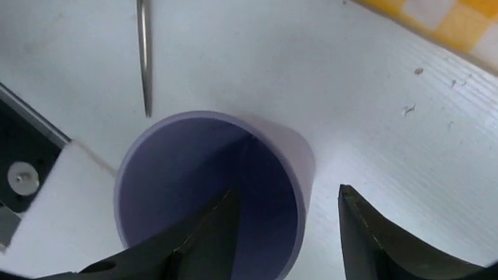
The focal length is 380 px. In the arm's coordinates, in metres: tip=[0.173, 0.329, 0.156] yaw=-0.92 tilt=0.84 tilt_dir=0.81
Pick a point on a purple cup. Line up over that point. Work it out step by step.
Purple cup: at (186, 201)
Going straight down, the gripper lands at: (324, 163)
Offset right in the image: about -0.069 m
Offset up in the image: about -0.015 m
Image right, in the arm's axes = (cos(yaw), sin(yaw)) = (cos(-0.92), sin(-0.92)) = (0.606, -0.796)
Image up, in the arm's axes = (-sin(yaw), cos(yaw)) = (0.796, 0.606)
Move = offset right * image right + offset up * image up = -0.069 * (0.606, -0.796) + (-0.015) * (0.796, 0.606) = (-0.054, 0.046) m
Goal = tip + move = (0.173, 0.329) + (-0.054, 0.046) = (0.119, 0.375) m
Distance to move = sqrt((-0.054)^2 + 0.046^2) = 0.071 m
Lined up already (within 0.02 m)? 0.071 >= 0.02, so no
